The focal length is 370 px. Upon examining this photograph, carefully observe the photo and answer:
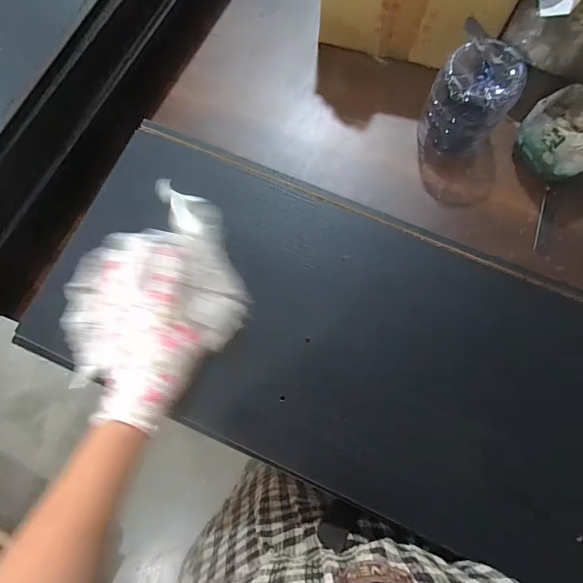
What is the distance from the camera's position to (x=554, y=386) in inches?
15.10

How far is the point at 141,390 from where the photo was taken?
336mm

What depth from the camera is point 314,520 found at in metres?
0.402

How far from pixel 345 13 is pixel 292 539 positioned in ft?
2.395

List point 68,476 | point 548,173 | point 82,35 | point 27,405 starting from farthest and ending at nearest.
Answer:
point 27,405
point 548,173
point 82,35
point 68,476

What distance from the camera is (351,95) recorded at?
563 mm

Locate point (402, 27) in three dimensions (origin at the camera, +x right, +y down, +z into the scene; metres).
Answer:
(0.150, -0.359, 0.508)

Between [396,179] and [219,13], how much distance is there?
1.295 ft

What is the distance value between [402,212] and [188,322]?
323 millimetres

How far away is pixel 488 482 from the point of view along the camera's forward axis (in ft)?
1.234

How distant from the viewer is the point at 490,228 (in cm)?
50.0

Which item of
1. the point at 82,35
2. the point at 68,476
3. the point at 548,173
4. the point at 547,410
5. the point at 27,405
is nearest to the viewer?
the point at 68,476

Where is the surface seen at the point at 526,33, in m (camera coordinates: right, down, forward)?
(0.323, -0.355, 0.512)

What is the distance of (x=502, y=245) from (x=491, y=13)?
284 millimetres

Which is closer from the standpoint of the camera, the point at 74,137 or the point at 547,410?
the point at 547,410

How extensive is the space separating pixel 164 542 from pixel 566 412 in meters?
1.229

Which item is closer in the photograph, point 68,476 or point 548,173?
point 68,476

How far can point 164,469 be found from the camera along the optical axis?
122.8 cm

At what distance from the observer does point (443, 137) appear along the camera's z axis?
51.2cm

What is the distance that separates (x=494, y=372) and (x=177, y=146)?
1.445ft

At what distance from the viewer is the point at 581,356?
0.381 meters

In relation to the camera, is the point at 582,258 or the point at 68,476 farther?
the point at 582,258

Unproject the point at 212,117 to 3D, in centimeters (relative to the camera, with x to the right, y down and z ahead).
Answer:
(-11.5, -25.3, 54.3)
